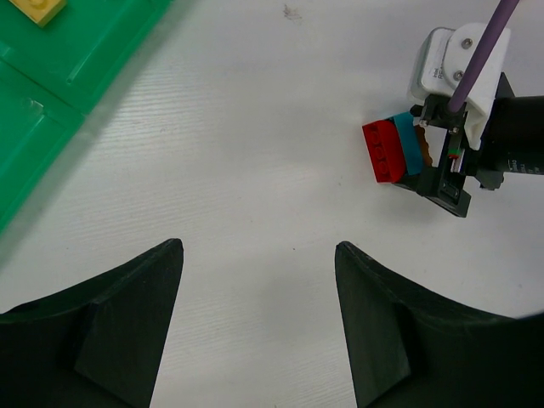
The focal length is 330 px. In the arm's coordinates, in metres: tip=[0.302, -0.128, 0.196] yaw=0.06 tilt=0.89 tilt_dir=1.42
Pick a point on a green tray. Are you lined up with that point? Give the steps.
Green tray: at (59, 67)
Spot straight below the gripper: (216, 223)
Offset right in the image: about -0.135 m
Offset up in the image: about 0.135 m
Image right, in the arm's axes = (cos(yaw), sin(yaw)) = (cos(0.06), sin(0.06)) = (0.998, 0.060)
Image up, in the arm's axes = (-sin(yaw), cos(yaw)) = (-0.060, 0.998)
Move = offset right * image right + offset up * image up = -0.135 * (0.998, 0.060) + 0.135 * (-0.060, 0.998) = (-0.143, 0.127) m
Goal = tip + move = (0.302, -0.128) + (-0.143, 0.127) = (0.159, -0.001) m
Length of the move = sqrt((-0.143)^2 + 0.127^2) = 0.191 m
Lined up (within 0.02 m)? 0.191 >= 0.02, so no
